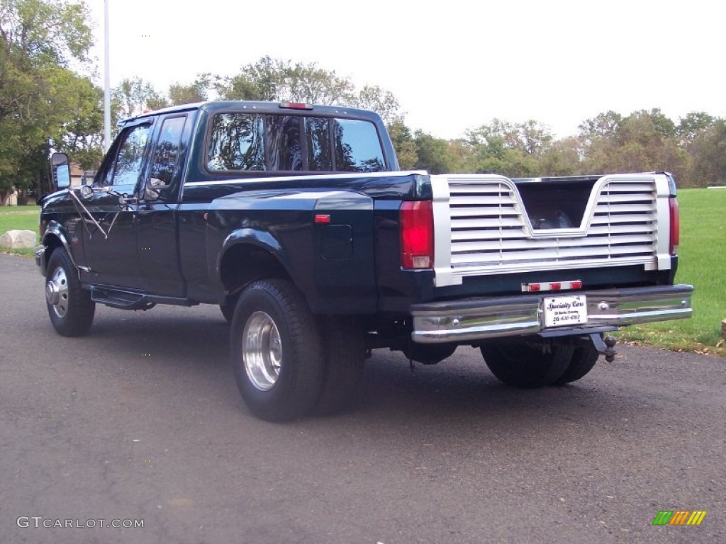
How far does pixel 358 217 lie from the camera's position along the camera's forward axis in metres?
5.00

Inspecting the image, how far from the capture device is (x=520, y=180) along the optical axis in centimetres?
598

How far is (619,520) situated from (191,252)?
12.4ft

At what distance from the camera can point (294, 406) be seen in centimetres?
552

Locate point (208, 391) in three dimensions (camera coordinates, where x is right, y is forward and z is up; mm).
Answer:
(-1194, 6656, -925)

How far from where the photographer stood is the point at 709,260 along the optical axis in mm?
15039

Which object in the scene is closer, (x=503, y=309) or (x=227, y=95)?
(x=503, y=309)

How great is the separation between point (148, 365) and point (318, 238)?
3.06 metres

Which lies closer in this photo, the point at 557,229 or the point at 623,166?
the point at 557,229

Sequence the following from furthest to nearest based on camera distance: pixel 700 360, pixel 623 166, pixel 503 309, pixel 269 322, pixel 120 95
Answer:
pixel 120 95 > pixel 623 166 > pixel 700 360 > pixel 269 322 > pixel 503 309

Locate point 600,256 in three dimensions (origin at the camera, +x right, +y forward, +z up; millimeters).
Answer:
(1525, 5508, 98)

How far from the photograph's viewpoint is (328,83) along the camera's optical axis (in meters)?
49.6

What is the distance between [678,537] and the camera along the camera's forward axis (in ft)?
12.7

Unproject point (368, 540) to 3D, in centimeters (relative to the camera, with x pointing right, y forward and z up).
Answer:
(2, 385, -121)

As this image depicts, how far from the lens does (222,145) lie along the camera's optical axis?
6.84m

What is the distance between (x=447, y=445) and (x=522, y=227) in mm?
1400

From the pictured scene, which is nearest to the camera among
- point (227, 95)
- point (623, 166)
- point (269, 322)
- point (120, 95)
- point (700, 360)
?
point (269, 322)

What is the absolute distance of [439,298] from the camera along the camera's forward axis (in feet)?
16.1

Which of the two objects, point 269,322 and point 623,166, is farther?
point 623,166

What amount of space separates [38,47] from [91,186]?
1794 inches

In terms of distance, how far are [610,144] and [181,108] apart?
63424mm

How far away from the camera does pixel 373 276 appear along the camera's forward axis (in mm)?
5000

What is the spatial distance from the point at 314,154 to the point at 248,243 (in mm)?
1741
